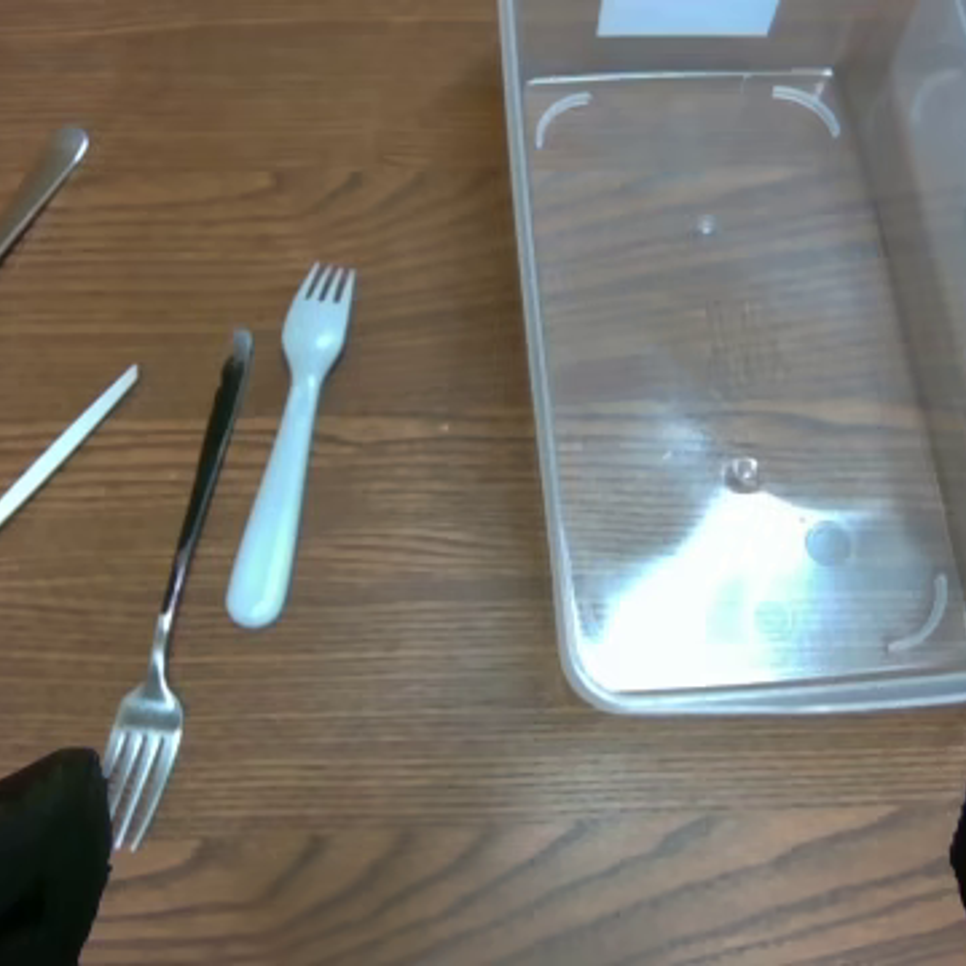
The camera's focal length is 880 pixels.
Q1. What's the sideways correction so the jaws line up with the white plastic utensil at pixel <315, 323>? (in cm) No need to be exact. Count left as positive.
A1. +9

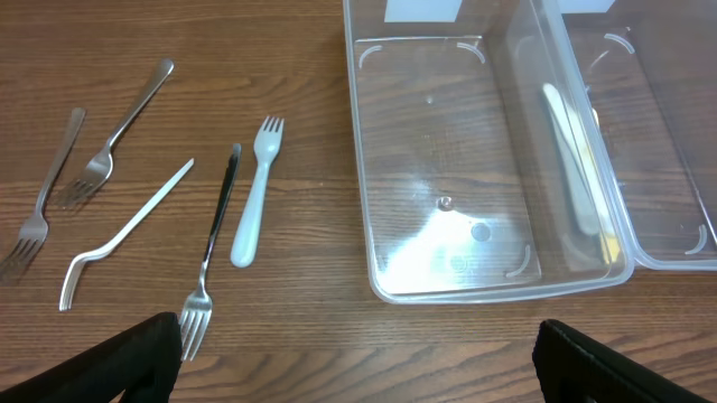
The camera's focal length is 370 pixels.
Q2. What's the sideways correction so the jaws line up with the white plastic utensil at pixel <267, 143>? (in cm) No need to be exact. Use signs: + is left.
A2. +9

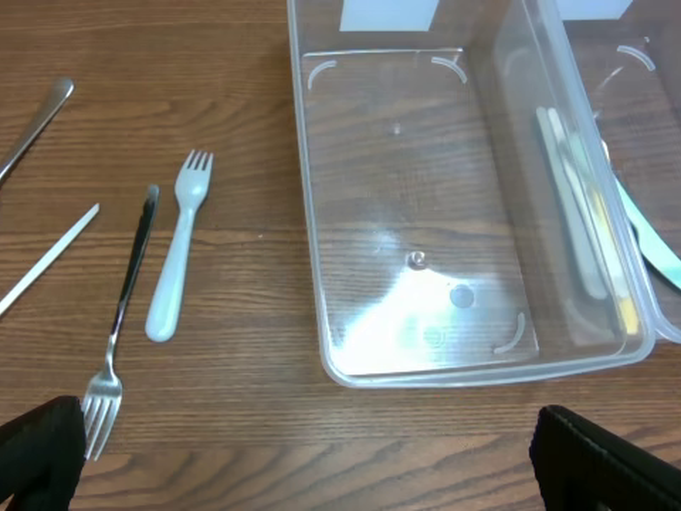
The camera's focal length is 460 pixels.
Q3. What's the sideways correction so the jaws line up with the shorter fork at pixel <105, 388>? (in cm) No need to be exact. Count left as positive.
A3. +14

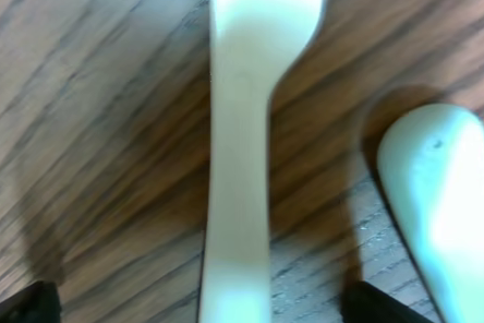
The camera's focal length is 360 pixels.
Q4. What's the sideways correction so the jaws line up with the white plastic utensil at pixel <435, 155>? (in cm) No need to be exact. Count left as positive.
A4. -5

